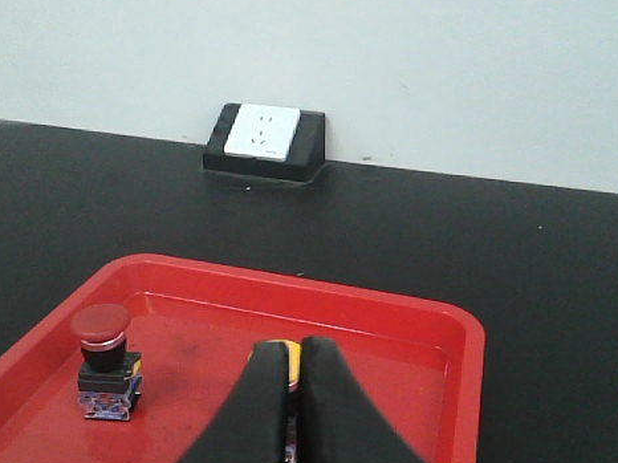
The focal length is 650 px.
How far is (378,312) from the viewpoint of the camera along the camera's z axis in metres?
0.55

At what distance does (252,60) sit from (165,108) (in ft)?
0.54

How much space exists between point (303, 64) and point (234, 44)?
0.330ft

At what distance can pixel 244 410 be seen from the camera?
0.09 m

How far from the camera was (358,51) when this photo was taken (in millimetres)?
846

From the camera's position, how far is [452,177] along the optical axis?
0.88 meters

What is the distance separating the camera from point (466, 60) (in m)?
0.81

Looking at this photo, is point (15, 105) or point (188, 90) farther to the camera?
point (15, 105)

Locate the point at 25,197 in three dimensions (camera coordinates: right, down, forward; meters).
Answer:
(-0.347, -0.042, 0.795)

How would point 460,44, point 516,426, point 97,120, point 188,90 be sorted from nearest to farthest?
point 516,426 → point 460,44 → point 188,90 → point 97,120

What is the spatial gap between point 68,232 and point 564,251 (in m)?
0.53

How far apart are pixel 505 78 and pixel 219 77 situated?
0.39m

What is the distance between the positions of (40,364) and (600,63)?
2.227 ft

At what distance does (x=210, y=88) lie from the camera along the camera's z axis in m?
0.93

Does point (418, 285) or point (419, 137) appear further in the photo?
point (419, 137)

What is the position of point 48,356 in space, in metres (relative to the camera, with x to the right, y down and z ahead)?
(-0.198, 0.095, 0.496)

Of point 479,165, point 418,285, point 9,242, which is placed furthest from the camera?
point 479,165

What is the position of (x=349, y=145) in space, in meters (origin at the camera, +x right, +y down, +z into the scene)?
(0.056, -0.120, 0.909)

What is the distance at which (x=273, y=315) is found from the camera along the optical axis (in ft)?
1.88

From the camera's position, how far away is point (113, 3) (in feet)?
3.00

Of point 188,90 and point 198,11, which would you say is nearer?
point 198,11

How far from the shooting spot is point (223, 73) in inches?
36.00

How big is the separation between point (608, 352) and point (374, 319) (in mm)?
191
